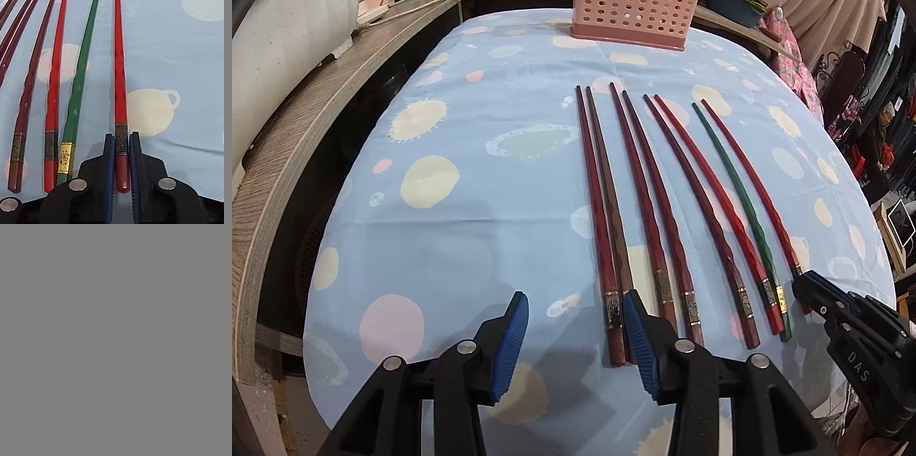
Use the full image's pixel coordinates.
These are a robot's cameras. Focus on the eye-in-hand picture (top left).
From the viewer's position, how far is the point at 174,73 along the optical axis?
0.15 meters

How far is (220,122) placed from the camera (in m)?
0.12

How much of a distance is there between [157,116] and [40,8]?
17.8cm

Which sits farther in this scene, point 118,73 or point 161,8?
point 161,8

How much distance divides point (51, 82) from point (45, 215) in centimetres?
11.5

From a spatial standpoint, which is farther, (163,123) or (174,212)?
(163,123)

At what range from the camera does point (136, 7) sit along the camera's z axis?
18.7 cm

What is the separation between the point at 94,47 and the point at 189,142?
10.3 cm

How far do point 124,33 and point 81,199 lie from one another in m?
0.14

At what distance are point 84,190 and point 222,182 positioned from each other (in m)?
0.08

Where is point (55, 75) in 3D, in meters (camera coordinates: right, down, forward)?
(-0.043, -0.026, 0.162)

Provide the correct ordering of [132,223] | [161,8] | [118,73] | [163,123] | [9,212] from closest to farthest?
[9,212] → [132,223] → [163,123] → [118,73] → [161,8]

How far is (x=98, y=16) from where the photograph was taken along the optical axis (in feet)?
0.62

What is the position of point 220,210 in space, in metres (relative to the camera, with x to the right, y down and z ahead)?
(0.036, 0.035, 0.065)

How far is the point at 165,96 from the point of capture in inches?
5.55

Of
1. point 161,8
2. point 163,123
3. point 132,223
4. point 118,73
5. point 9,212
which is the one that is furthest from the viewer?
point 161,8

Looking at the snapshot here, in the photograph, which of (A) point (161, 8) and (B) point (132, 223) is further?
(A) point (161, 8)

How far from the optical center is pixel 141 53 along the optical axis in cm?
16.1

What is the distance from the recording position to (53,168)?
5.07 inches

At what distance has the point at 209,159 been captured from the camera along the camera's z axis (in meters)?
0.12

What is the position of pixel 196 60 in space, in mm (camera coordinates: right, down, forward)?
(61, -36, 149)

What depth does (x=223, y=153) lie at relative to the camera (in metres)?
0.12

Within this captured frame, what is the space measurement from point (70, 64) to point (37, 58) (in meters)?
0.03
